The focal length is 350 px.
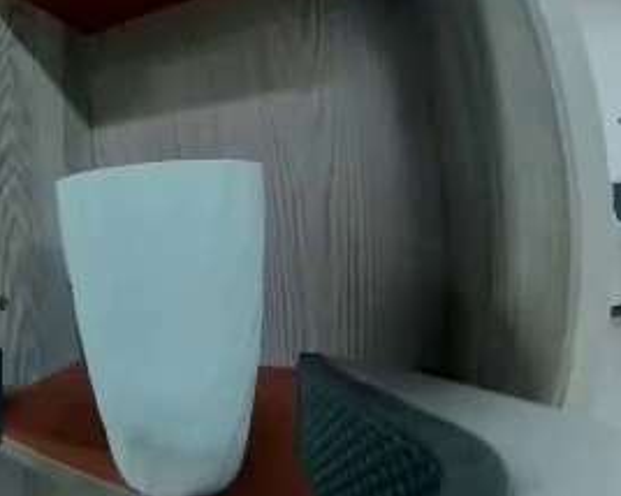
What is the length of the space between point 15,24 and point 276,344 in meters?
0.283

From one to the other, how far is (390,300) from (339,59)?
0.499 ft

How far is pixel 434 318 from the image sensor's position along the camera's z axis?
0.764 feet

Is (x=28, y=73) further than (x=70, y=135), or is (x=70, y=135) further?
(x=70, y=135)

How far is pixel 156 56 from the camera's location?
221 millimetres

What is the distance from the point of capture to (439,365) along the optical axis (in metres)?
0.233

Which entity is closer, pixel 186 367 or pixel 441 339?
pixel 186 367

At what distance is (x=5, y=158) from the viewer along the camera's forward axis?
0.146 metres

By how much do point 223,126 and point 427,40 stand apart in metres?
0.136

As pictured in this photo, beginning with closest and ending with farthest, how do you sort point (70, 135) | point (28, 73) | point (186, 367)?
1. point (186, 367)
2. point (28, 73)
3. point (70, 135)

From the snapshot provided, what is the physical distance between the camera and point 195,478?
0.370 feet

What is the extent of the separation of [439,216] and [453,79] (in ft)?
0.266

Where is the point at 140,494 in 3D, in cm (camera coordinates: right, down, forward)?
(-5.5, 9.9, 11.5)

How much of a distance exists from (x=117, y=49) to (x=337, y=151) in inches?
7.47

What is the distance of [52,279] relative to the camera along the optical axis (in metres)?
0.191

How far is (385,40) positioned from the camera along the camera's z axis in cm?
21.3

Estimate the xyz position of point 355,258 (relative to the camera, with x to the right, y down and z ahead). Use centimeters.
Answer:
(2.8, 0.6, 23.3)

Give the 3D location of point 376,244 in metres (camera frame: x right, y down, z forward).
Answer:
(0.040, -0.002, 0.231)

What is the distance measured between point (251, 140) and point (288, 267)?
87mm

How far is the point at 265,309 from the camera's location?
24.2cm

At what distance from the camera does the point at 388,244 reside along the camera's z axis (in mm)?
230

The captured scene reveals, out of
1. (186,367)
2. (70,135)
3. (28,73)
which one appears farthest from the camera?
(70,135)

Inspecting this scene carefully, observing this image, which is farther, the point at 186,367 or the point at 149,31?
the point at 149,31
